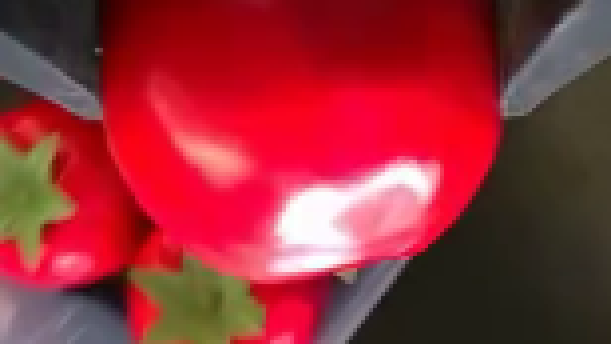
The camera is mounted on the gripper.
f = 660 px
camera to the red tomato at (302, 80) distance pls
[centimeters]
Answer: 8.8 cm
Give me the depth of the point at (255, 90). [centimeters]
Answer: 8.8 cm
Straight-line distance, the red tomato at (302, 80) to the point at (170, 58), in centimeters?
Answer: 1.9 cm
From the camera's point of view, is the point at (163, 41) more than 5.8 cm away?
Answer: yes
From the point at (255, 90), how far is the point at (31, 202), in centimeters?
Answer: 15.4 cm
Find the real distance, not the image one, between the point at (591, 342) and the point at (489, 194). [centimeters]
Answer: 6.9 cm
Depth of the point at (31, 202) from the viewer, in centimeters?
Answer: 21.8 cm
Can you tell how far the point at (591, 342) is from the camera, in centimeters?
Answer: 24.4 cm
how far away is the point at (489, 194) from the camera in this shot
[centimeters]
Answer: 25.2 cm
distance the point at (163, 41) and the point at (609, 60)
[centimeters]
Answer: 20.3 cm
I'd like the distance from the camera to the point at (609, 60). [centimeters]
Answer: 24.3 cm
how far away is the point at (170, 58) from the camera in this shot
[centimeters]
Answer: 9.1 cm
